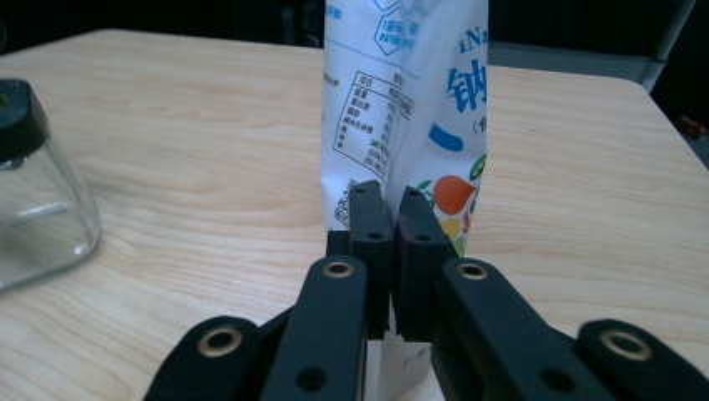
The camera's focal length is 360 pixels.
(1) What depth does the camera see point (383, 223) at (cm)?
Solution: Approx. 8.6 cm
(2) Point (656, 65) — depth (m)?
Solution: Approx. 1.435 m
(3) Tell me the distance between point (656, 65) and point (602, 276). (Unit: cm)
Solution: Approx. 176.0 cm
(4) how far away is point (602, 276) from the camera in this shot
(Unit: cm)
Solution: Approx. 18.7 cm
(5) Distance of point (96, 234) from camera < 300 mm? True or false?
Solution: True
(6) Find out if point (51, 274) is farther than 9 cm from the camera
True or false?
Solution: True
